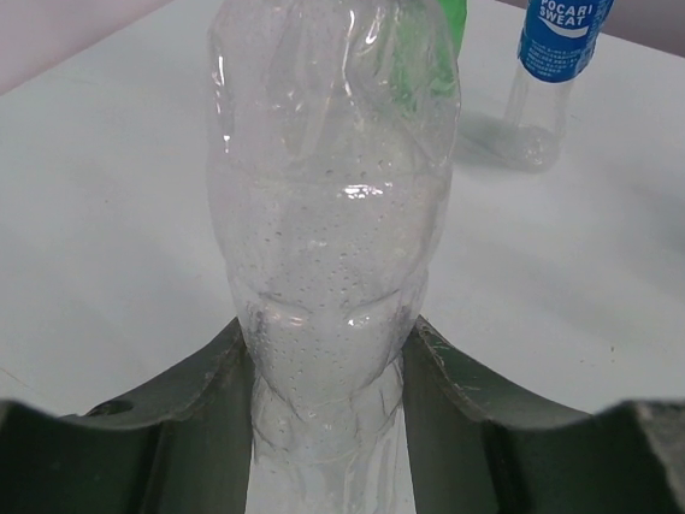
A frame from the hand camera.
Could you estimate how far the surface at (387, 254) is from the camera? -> It's 9.5 cm away.
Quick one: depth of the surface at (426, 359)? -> About 10.6 cm from the camera.
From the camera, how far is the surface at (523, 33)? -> 36.3 cm or so.
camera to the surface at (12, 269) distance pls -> I'd say 38.3 cm.
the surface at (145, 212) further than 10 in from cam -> yes
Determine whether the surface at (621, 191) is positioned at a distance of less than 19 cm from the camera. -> no
